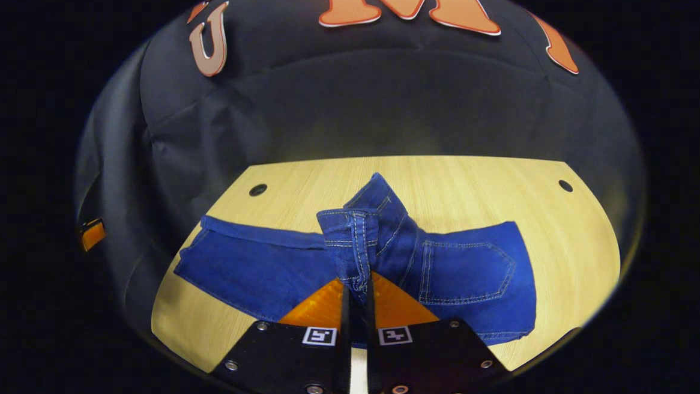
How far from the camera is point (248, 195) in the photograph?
484 mm

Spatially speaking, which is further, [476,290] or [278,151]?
[278,151]

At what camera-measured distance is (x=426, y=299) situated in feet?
0.533

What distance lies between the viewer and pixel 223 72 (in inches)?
12.29

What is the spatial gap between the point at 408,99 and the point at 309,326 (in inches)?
17.85

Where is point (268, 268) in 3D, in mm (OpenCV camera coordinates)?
(-133, 131, 271)

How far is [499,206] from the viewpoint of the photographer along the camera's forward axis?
0.300 meters

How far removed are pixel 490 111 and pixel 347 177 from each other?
1.355ft

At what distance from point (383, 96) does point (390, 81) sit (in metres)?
0.046

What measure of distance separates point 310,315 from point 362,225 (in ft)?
0.237

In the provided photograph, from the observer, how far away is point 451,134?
411mm

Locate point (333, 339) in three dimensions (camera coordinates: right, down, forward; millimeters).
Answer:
(-7, 66, 58)

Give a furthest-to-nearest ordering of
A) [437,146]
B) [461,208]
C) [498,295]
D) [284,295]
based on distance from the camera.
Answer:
[437,146] → [461,208] → [284,295] → [498,295]

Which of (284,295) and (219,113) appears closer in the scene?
(284,295)

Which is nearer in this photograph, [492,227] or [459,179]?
[492,227]

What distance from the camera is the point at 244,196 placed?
0.484 metres

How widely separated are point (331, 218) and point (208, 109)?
1.933 feet

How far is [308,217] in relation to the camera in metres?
0.380

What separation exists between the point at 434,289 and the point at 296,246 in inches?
8.52

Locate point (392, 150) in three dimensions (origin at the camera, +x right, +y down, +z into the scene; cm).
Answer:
(11.4, -14.0, 48.7)

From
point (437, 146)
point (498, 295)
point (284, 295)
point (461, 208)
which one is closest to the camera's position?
point (498, 295)

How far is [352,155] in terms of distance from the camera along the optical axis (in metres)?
0.521

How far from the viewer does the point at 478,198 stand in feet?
1.078
